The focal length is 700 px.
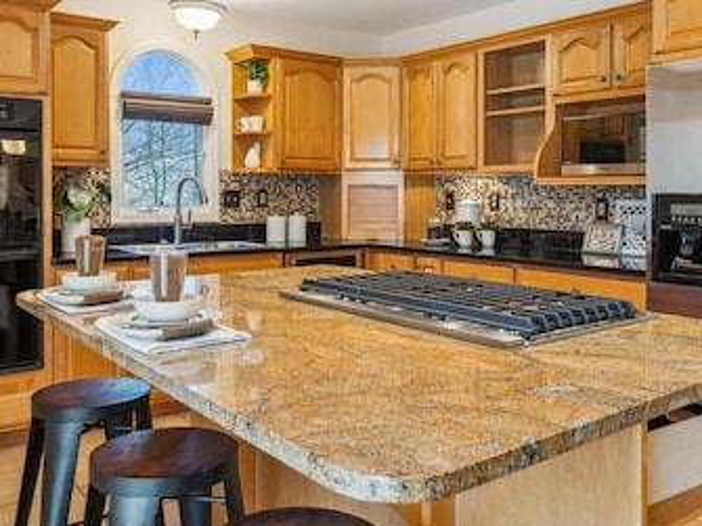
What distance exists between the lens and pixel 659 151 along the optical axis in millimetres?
3096

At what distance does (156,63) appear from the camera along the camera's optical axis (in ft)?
15.5

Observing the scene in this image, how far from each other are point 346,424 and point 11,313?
3.09 m

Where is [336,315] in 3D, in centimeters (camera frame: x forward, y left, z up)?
(195, 4, -14)

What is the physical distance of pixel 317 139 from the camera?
16.6 ft

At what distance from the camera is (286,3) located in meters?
4.72

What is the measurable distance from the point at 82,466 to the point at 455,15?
3865mm

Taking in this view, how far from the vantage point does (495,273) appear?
4.05m

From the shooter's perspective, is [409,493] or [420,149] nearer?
[409,493]

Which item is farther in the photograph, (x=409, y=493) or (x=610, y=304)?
(x=610, y=304)

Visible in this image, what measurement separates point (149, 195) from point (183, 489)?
3442mm

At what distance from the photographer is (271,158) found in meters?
4.89

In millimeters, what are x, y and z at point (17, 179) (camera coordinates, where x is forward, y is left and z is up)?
(3590, 1702, 436)

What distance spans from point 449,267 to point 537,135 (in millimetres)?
1181

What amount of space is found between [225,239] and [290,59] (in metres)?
1.37

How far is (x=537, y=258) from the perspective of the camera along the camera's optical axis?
3.92 meters

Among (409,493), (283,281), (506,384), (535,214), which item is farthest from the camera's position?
(535,214)

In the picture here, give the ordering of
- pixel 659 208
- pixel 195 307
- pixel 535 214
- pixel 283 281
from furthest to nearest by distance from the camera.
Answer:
1. pixel 535 214
2. pixel 659 208
3. pixel 283 281
4. pixel 195 307

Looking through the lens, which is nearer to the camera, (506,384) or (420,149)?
(506,384)

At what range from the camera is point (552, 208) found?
463 centimetres

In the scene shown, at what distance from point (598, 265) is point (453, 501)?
7.97ft

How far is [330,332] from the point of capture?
174 cm

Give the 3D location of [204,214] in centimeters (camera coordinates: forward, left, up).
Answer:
(496, 104, 35)
